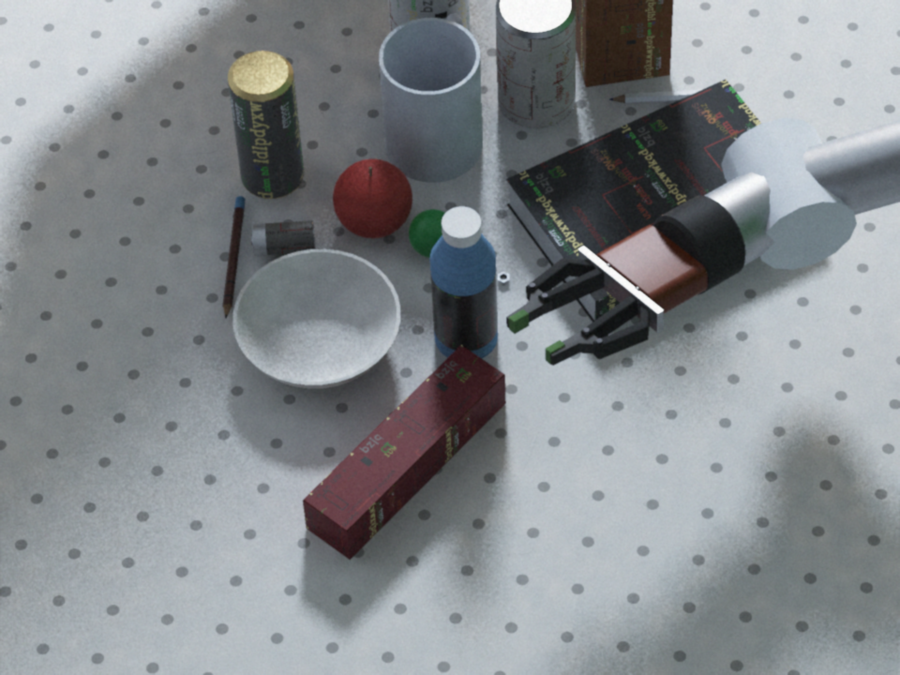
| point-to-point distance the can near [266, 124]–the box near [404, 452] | 1.0ft |
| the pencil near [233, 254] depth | 8.3ft |
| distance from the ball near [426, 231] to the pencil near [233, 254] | 0.5ft |
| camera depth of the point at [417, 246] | 8.3ft |
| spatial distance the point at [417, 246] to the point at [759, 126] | 1.0ft |
